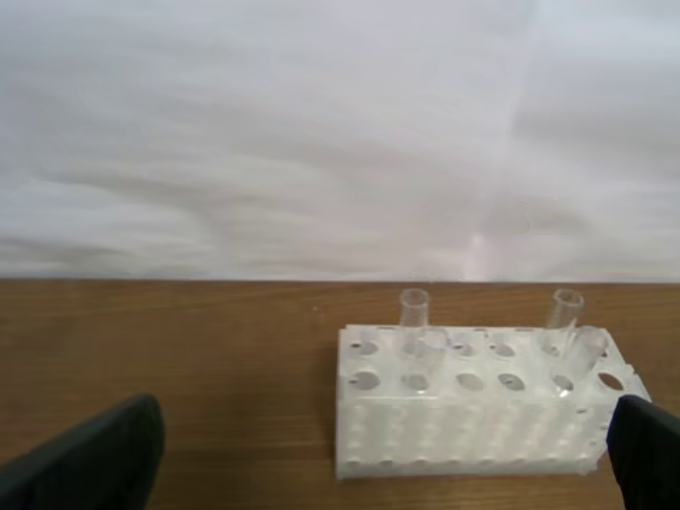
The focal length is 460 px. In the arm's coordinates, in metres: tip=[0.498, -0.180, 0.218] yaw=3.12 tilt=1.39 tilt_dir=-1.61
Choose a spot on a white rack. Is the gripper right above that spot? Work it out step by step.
White rack: pixel (478, 417)
Spot straight below the gripper: below the image
Offset right in the image ≈ 0.064 m
Offset up in the image ≈ 0.113 m
Image right, in the arm's axes = (cos(yaw), sin(yaw)) = (cos(3.12), sin(3.12)) = (-1.000, 0.022)
Image up, in the arm's axes = (-sin(yaw), cos(yaw)) = (-0.022, -1.000)
Move = offset right × image right + offset up × image up = 0.064 × (-1.000, 0.022) + 0.113 × (-0.022, -1.000) = (-0.066, -0.112) m
Target = tip + move = (0.498, -0.180) + (-0.066, -0.112) = (0.432, -0.292) m
Length of the move = √((-0.066)² + (-0.112)²) = 0.130 m
Lined up (within 0.02 m)? 0.130 ≥ 0.02, so no
